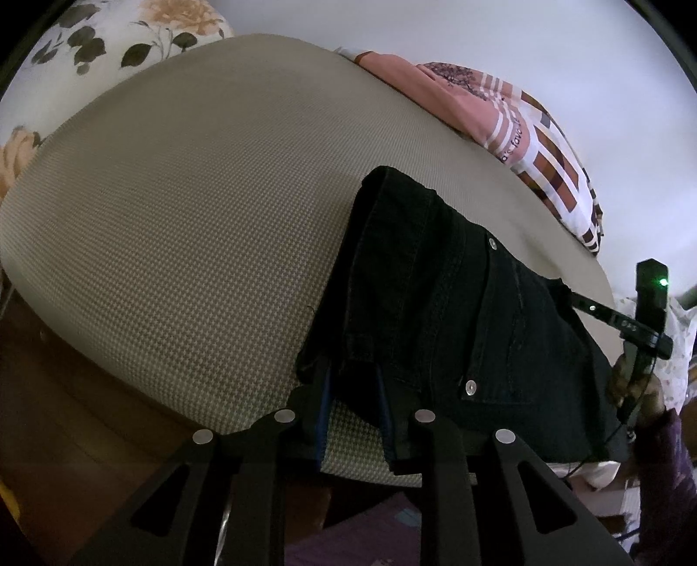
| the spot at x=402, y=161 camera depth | 234 mm. |
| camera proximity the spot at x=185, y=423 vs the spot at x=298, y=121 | The spot at x=185, y=423. |
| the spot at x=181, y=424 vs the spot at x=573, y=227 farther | The spot at x=573, y=227. |
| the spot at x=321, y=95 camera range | 243 mm. |
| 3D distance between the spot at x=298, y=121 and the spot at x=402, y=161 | 107 mm. |
